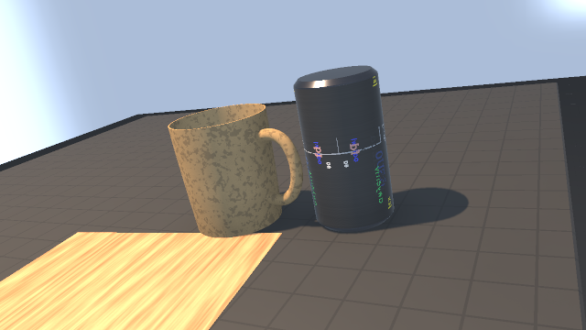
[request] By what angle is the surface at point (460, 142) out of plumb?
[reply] 90°
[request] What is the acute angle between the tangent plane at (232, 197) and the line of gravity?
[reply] 3°
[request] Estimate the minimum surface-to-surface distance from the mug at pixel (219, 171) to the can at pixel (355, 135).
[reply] 5 mm
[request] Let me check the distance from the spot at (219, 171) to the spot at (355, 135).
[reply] 115 mm
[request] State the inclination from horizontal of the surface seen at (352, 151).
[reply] 90°
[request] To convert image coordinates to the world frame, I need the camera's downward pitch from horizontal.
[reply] 17°
